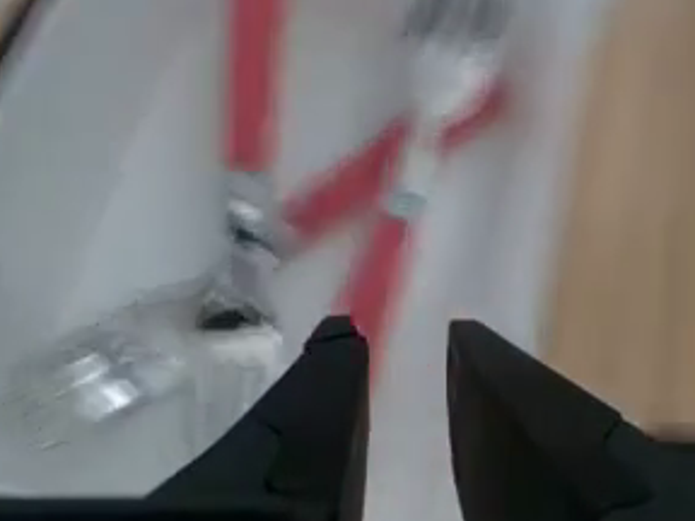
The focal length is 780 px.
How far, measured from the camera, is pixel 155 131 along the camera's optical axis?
10.04 inches

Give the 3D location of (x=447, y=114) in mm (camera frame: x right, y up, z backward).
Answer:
(30, 45, -236)

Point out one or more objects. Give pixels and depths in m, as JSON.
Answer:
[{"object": "bin", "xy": [145, 100], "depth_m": 0.256}]

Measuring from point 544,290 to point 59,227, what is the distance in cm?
15.1

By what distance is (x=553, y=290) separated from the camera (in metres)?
0.255

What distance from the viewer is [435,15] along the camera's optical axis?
0.234 m

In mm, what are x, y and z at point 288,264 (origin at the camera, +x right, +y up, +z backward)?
(-18, -1, -242)

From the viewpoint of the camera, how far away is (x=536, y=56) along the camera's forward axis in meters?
0.233

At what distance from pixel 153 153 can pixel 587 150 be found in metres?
0.151

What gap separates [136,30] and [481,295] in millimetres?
135

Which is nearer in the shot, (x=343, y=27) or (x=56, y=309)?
(x=56, y=309)

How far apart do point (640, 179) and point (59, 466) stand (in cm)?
20.9

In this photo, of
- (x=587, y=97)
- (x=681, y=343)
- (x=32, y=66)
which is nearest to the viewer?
(x=32, y=66)

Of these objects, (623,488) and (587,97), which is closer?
(623,488)

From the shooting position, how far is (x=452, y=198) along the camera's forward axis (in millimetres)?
264

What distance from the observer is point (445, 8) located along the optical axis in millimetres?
232

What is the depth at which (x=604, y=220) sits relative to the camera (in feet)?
0.878

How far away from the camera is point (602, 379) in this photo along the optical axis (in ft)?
0.807
